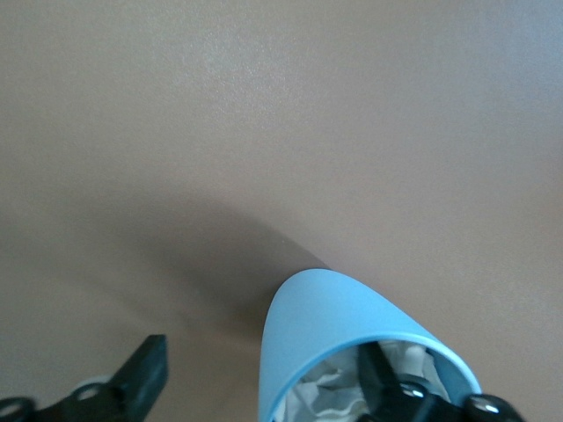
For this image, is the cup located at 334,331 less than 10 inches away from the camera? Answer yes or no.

yes

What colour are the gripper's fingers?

Black

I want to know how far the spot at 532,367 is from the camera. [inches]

about 9.5 inches

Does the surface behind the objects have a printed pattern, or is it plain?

It is plain, with a slight sheen and no printed pattern.

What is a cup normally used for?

A cup is normally used for holding drinks.

